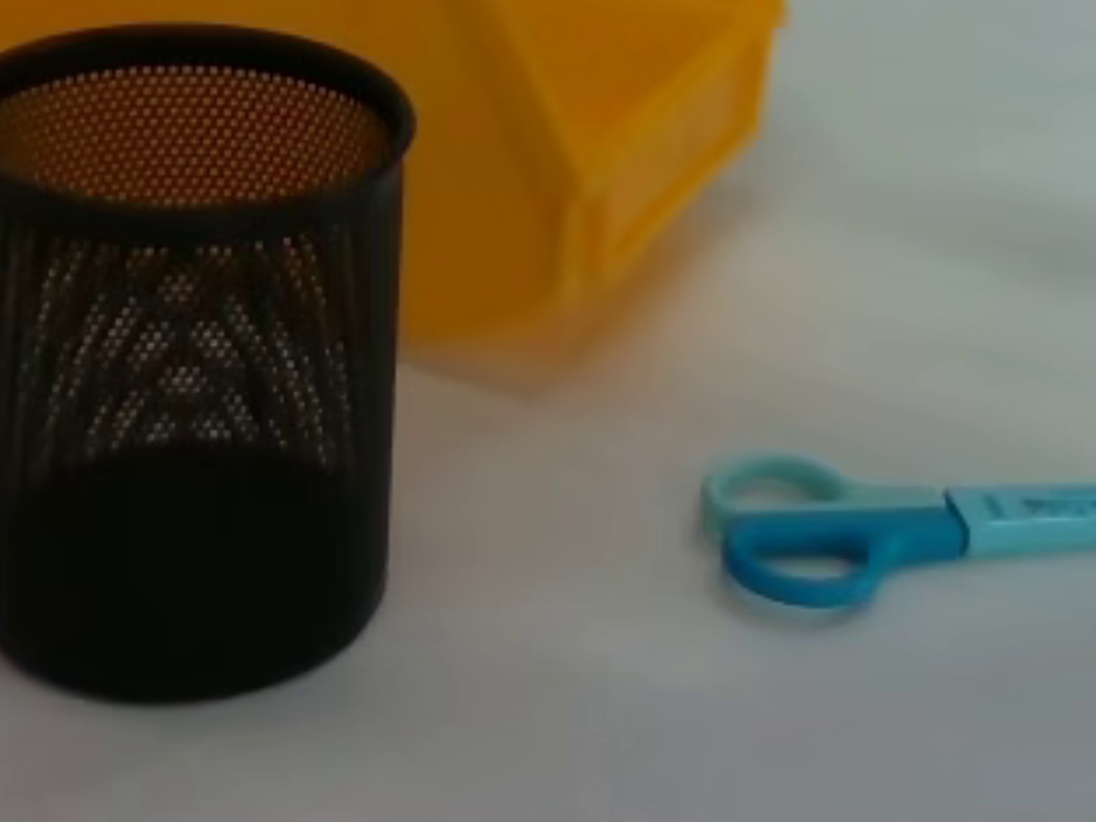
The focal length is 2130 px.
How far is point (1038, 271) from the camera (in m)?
0.596
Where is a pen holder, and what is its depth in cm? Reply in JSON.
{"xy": [180, 369], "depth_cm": 37.2}
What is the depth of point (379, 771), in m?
0.385
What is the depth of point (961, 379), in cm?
53.6
